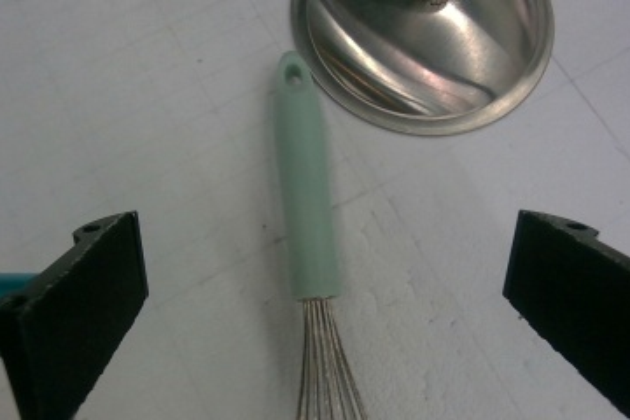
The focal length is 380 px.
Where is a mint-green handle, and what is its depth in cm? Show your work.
Location: (300, 132)
Edge pixels: (281, 177), (326, 173)
Size in pixels = √((326 − 281)² + (177 − 173)²) = 45 px
Actual size ≈ 2.1 cm
Distance from the camera = focal length × actual size ÷ size in pixels = 380 × 2.1 ÷ 45 = 17.7 cm
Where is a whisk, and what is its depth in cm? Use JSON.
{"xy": [328, 394], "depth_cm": 17.5}
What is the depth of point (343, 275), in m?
0.186
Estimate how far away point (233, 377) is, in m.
0.178
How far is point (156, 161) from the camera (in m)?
0.198
